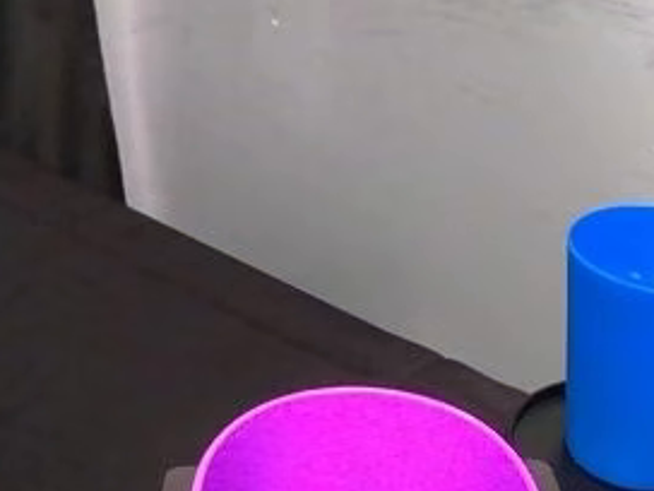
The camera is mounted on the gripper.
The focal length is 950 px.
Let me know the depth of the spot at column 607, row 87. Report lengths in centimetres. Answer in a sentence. The spot at column 607, row 87 is at a depth of 74.4 centimetres.
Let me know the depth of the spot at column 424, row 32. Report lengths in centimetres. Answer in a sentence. The spot at column 424, row 32 is at a depth of 83.5 centimetres.
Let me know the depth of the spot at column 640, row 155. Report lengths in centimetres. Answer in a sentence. The spot at column 640, row 155 is at a depth of 74.8 centimetres.
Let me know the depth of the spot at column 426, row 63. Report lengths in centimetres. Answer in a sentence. The spot at column 426, row 63 is at a depth of 84.5 centimetres.
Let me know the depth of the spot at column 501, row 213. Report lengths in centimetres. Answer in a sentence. The spot at column 501, row 213 is at a depth of 85.6 centimetres.
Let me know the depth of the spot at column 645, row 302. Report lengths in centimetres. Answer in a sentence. The spot at column 645, row 302 is at a depth of 28.3 centimetres.
